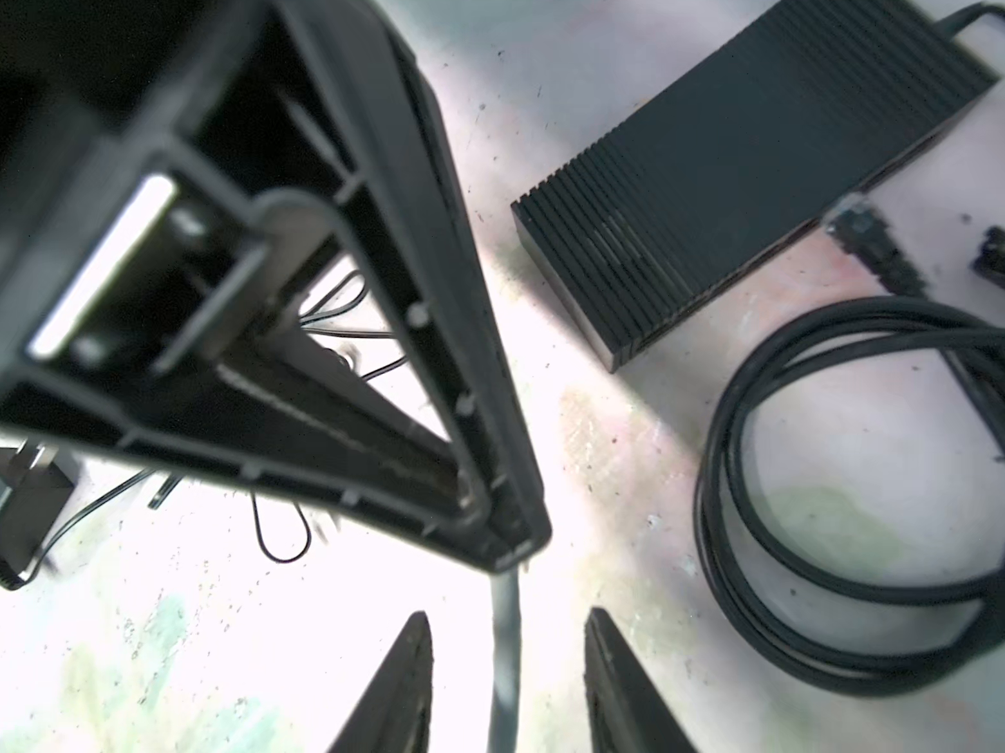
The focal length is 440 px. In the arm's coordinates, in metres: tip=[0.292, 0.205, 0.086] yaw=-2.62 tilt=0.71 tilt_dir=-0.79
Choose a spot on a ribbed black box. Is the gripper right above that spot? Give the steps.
Ribbed black box: pixel (828, 94)
Spot straight below the gripper: (541, 568)
Error right in the picture ≈ 0.104 m
Error up in the picture ≈ 0.148 m
Picture right, in the arm's axes = (cos(yaw), sin(yaw)) = (cos(-2.62), sin(-2.62)) = (-0.867, -0.498)
Picture up, in the arm's axes = (-sin(yaw), cos(yaw)) = (0.498, -0.867)
Move = error right × picture right + error up × picture up = 0.104 × (-0.867, -0.498) + 0.148 × (0.498, -0.867) = (-0.016, -0.180) m
Goal = tip + move = (0.292, 0.205) + (-0.016, -0.180) = (0.276, 0.025) m
Distance to move = √((-0.016)² + (-0.180)²) = 0.181 m
Lined up (within 0.02 m)? 0.181 ≥ 0.02, so no
